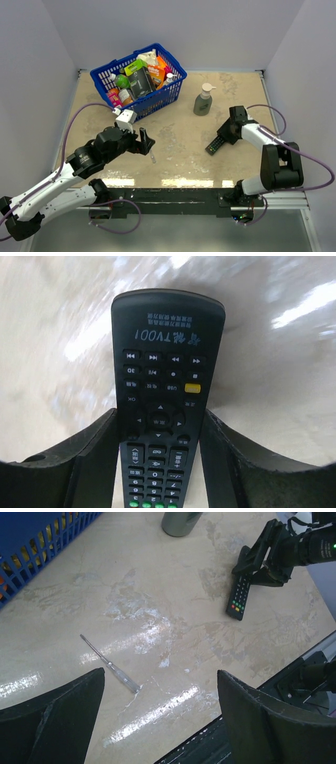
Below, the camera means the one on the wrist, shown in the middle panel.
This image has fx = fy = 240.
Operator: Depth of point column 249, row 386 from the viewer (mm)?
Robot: 143 mm.
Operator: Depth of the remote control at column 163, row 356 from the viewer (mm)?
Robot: 112 mm.
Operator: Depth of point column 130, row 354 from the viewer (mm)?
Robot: 113 mm.
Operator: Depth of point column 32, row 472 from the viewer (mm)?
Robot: 46 mm.
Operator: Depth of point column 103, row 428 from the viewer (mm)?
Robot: 106 mm.
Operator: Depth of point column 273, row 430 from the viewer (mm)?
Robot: 154 mm.
